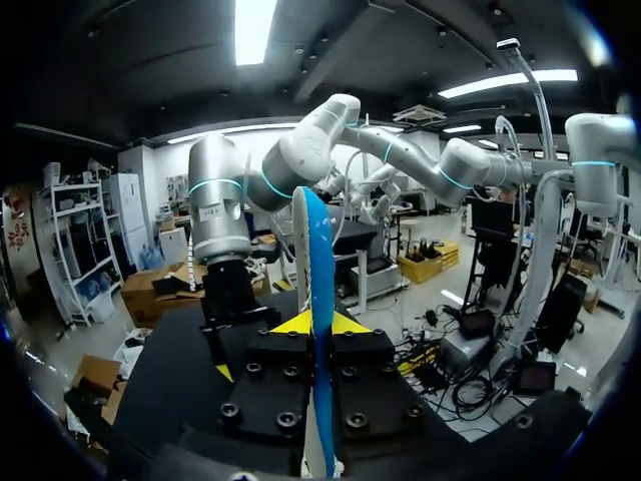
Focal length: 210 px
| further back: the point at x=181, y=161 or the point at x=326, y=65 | The point at x=181, y=161. |
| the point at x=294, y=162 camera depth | 0.4 meters. |
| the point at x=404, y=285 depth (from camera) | 2.0 meters. |
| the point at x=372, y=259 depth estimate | 2.1 meters. |
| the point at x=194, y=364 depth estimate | 0.4 meters. |
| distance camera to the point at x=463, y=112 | 3.6 meters. |
